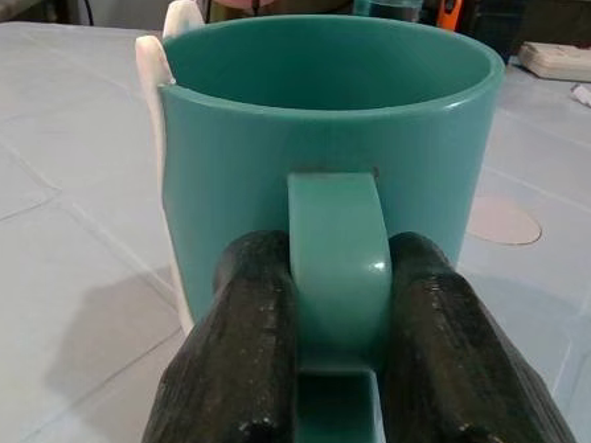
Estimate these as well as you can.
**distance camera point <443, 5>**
52.9 cm.

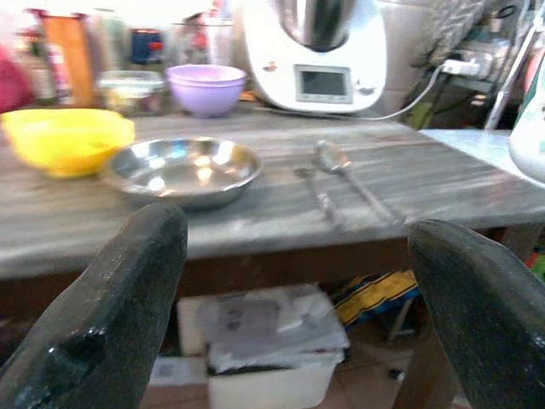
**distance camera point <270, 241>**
31.3 cm.

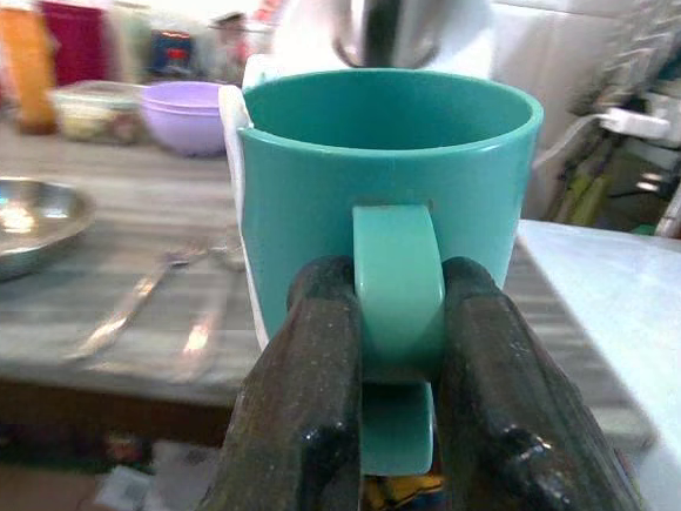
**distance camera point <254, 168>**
10.2 cm.

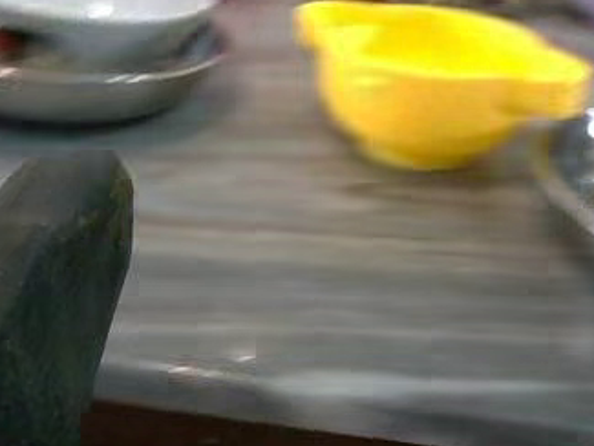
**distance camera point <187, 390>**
24.2 cm.

